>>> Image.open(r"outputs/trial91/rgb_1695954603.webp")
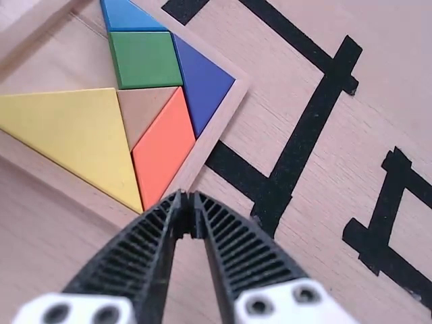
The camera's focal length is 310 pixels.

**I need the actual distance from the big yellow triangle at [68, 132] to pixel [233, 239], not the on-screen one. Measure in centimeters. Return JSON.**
{"estimate_cm": 10.1}

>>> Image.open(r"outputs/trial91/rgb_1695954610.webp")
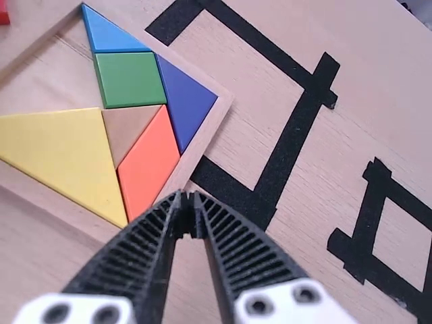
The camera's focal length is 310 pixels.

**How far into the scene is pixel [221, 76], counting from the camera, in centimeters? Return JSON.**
{"estimate_cm": 21.9}

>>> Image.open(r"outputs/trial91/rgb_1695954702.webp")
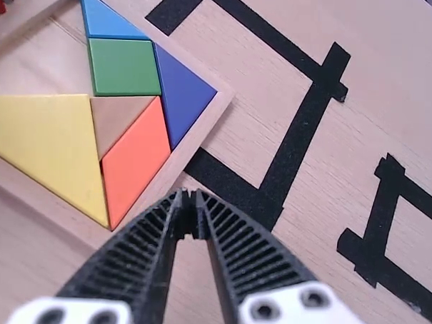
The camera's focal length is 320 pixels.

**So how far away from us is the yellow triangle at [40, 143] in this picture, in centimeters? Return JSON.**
{"estimate_cm": 15.2}

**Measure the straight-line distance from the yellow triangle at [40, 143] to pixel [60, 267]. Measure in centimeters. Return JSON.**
{"estimate_cm": 5.7}

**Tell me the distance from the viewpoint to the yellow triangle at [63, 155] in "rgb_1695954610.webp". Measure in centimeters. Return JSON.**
{"estimate_cm": 15.4}

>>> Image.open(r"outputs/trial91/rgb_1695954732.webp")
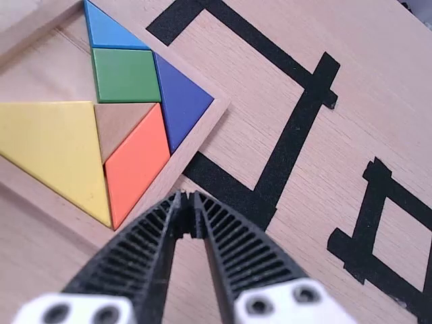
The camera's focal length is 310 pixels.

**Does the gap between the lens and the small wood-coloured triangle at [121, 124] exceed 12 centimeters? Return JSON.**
{"estimate": true}

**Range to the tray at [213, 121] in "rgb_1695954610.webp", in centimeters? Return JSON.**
{"estimate_cm": 19.5}

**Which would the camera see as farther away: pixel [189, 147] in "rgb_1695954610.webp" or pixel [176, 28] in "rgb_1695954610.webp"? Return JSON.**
{"estimate": "pixel [176, 28] in \"rgb_1695954610.webp\""}

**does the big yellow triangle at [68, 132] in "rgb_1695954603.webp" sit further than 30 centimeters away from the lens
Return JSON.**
{"estimate": false}

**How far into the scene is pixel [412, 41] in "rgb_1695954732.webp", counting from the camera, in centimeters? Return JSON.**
{"estimate_cm": 33.3}

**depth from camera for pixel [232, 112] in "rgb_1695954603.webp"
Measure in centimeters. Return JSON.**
{"estimate_cm": 18.8}

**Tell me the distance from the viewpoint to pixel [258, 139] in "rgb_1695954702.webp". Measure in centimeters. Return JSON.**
{"estimate_cm": 20.9}

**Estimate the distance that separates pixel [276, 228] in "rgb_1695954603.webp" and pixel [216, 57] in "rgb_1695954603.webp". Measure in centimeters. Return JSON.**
{"estimate_cm": 11.4}

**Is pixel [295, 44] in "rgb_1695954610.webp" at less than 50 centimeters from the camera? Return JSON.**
{"estimate": true}

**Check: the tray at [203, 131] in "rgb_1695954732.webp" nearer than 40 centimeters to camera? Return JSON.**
{"estimate": true}

